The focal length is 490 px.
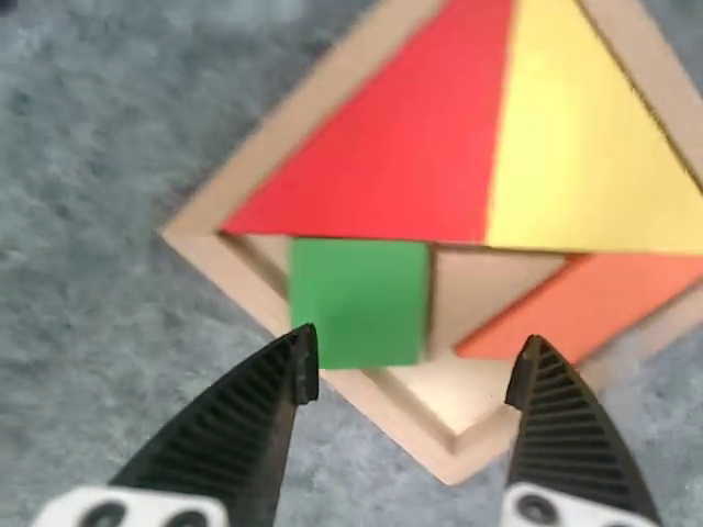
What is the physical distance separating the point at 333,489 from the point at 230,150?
12.1cm

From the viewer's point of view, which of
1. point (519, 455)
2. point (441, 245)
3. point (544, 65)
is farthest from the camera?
point (441, 245)

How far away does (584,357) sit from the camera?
0.150 metres

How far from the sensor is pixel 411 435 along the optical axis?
161 mm

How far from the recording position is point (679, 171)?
12.9 cm

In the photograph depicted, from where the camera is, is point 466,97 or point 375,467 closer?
point 466,97

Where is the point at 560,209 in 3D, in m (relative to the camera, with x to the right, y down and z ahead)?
(0.052, -0.014, 0.131)

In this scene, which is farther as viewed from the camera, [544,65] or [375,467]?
[375,467]

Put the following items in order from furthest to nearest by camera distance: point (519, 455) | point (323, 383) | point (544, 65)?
1. point (323, 383)
2. point (544, 65)
3. point (519, 455)

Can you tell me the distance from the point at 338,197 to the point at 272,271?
0.032 metres

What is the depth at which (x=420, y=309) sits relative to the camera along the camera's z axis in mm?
140

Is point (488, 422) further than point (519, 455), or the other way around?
point (488, 422)

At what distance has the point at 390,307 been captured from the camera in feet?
0.459

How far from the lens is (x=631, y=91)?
0.122m

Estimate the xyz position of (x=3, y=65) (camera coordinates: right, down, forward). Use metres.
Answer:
(-0.090, -0.050, 0.123)

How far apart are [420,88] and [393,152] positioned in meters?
0.016

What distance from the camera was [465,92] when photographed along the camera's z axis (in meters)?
0.119

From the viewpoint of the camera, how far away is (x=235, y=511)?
0.076m

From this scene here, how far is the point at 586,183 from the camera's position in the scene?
0.422 ft

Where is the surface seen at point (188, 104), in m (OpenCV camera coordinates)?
(-0.045, -0.041, 0.127)

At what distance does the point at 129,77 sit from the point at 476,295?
10.9 cm

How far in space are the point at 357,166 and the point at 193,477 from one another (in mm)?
78

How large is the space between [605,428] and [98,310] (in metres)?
0.137
